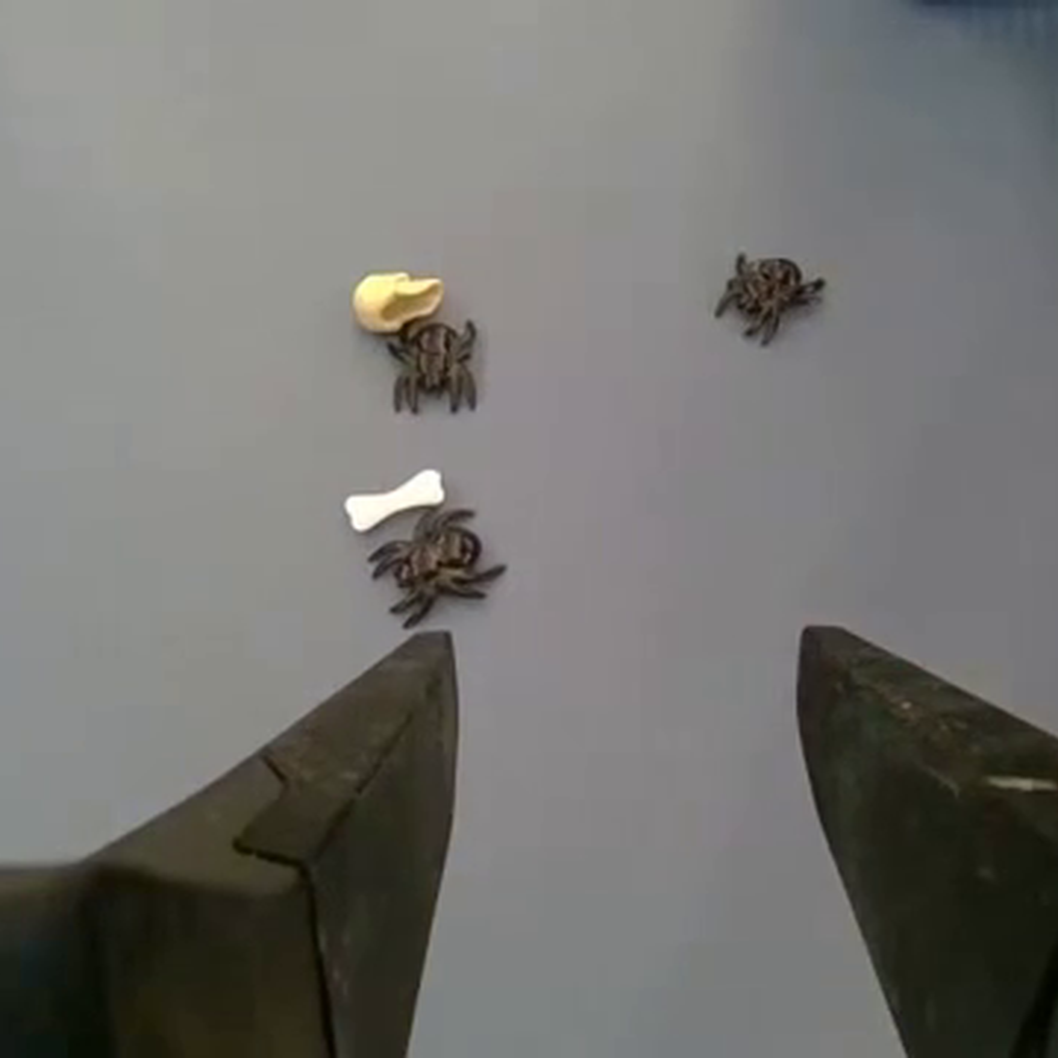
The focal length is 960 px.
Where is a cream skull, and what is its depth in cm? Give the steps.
Location: (395, 295)
Edges: (351, 302), (442, 302)
Span in pixels = 442 - 351 = 91 px
Real span: about 2.5 cm
Depth = focal length * real span / span in pixels = 960 * 2.5 / 91 = 26.4 cm
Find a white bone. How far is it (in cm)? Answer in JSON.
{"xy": [395, 501], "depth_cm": 24.6}
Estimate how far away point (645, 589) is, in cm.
23.7
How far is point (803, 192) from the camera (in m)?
0.287
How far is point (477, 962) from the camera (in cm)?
20.3
